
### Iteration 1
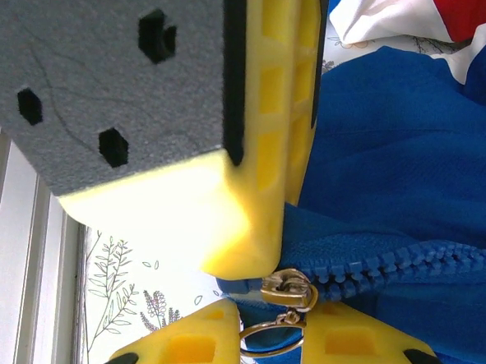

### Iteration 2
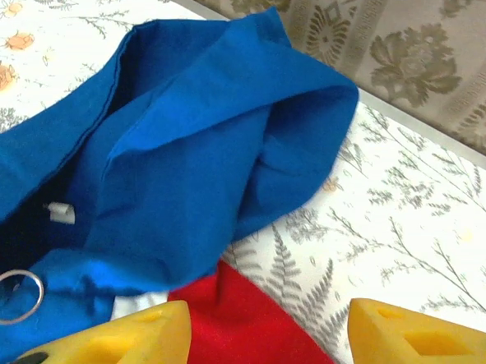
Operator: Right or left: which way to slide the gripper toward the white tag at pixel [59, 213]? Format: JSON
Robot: {"value": "left"}
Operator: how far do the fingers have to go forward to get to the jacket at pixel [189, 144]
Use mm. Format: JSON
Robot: {"value_mm": 105}
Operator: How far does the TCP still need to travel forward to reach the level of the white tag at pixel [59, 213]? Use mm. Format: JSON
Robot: {"value_mm": 90}
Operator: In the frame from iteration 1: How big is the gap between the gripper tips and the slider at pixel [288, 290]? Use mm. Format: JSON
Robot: {"value_mm": 22}
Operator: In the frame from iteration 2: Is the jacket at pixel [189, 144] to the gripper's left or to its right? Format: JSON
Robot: {"value": "left"}
